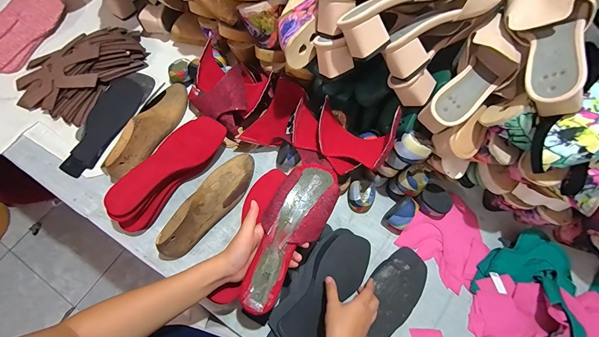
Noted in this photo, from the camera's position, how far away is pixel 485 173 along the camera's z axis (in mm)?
524

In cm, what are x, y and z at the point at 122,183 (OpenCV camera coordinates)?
(-31.5, 2.6, 50.3)

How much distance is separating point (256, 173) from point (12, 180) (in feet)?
4.60

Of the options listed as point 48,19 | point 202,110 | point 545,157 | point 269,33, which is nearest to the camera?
point 545,157

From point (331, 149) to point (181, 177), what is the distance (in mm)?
299

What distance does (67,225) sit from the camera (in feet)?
4.17

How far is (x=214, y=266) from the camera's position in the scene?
40.2 centimetres

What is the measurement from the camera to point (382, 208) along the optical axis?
0.60 metres

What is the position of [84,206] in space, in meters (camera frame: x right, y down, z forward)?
(-0.426, 0.076, 0.553)

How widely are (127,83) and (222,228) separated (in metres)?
0.42

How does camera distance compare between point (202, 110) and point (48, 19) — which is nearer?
point (202, 110)

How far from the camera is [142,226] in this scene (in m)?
0.53

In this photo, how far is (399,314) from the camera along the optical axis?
0.52 metres

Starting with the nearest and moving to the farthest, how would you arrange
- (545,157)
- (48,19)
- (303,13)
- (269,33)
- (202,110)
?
(545,157), (303,13), (269,33), (202,110), (48,19)

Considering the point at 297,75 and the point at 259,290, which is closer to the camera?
the point at 259,290

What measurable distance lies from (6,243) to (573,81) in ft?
6.29

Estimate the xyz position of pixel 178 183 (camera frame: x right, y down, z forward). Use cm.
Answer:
(-24.3, 3.1, 56.9)

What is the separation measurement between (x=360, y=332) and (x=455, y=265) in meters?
0.25

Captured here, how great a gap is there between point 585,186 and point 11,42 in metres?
1.17

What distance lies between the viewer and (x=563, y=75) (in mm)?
386

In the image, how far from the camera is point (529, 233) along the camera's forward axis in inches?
22.01

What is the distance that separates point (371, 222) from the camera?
586 millimetres

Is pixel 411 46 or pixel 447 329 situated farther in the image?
pixel 447 329
